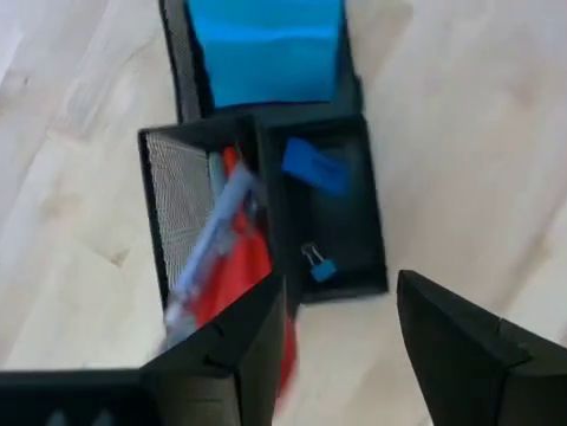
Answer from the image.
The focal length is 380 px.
| Euclidean distance to the small blue clip from fingertips | 14.6 cm. |
| measured fingertip distance to the blue notepad | 14.7 cm. |
| tool-frame move to the small blue eraser | Left: 0.4 cm, up: 0.4 cm and forward: 13.7 cm. |
